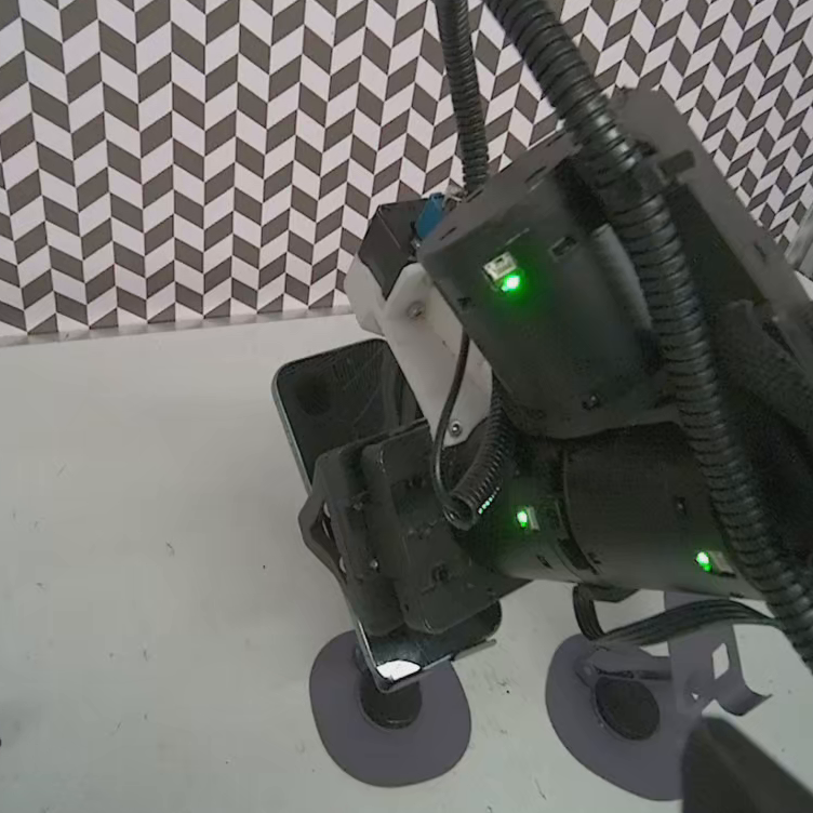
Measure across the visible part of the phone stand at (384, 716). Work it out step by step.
Actual span ≈ 8.4 cm
Edge pixels: (308, 690), (468, 745)
Span in the image = √((468 − 308)² + (745 − 690)²) = 169 px
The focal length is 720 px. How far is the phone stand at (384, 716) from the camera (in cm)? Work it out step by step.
Depth = focal length × actual span / span in the image = 720 × 8.4 / 169 = 35.8 cm
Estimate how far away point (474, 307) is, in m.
0.186
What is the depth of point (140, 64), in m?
0.530
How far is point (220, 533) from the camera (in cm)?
45.9
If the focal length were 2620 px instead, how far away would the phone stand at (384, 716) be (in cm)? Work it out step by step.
Depth = focal length × actual span / span in the image = 2620 × 8.4 / 169 = 130.2 cm
